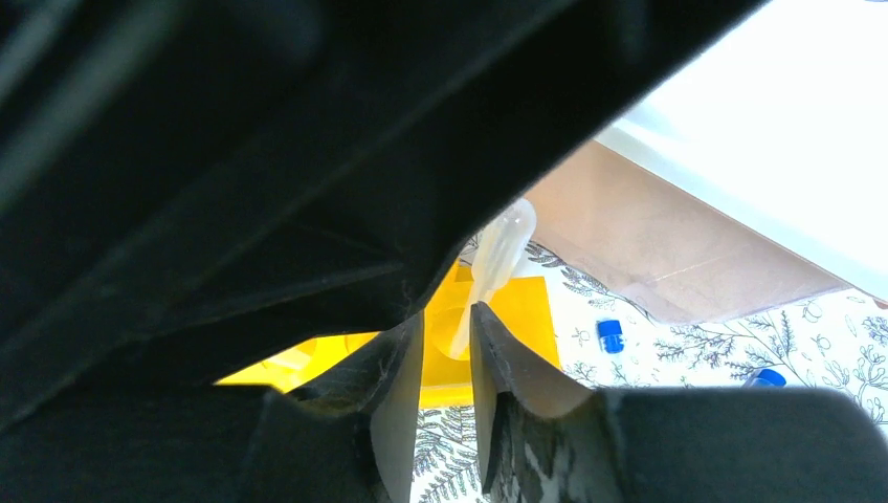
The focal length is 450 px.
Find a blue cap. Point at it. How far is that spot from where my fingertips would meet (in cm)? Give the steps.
Where the fingertips would meet: pixel (445, 312), depth ≈ 14.9 cm
Blue cap: pixel (608, 327), depth ≈ 25.6 cm
Ahead = object depth − fingertip depth = 25.6 − 14.9 = 10.7 cm
Right of the fingertips ≈ 9.2 cm
Down from the fingertips ≈ 2.2 cm
Straight-line distance = √(ahead² + right² + down²) = √(10.7² + 9.2² + 2.2²) = 14.3 cm
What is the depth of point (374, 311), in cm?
8.6
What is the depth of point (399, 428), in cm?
10.0
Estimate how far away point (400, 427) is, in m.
0.103
